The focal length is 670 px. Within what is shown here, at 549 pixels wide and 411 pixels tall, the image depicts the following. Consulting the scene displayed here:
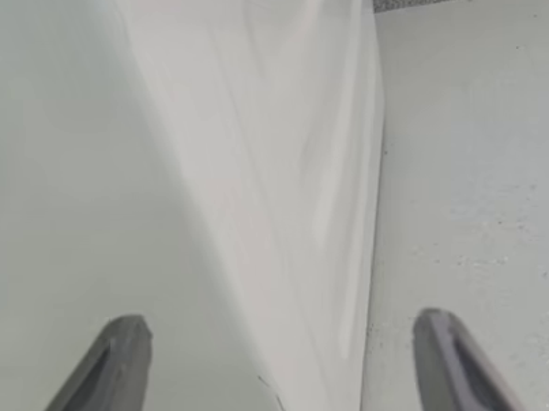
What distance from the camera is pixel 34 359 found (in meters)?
0.271

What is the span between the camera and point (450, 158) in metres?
0.641

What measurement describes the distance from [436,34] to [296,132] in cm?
53.3

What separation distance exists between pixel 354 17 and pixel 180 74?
0.370 meters

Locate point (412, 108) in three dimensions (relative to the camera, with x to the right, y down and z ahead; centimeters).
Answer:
(14.2, -10.0, 70.6)

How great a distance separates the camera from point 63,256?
21.5 cm

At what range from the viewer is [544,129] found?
64.0 cm

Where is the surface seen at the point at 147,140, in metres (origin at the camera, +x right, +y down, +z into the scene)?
(-0.033, -0.016, 0.176)

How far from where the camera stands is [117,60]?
160 mm

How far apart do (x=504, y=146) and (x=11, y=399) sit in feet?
1.625

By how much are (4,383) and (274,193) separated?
0.144 metres

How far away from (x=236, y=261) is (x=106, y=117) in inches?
2.92

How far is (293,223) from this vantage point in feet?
0.998

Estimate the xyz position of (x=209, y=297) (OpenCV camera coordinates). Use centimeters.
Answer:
(-2.2, 3.1, 22.1)

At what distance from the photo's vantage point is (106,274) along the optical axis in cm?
22.0

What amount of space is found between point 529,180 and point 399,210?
0.117m

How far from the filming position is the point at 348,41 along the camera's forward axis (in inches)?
19.44

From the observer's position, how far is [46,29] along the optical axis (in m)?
0.154
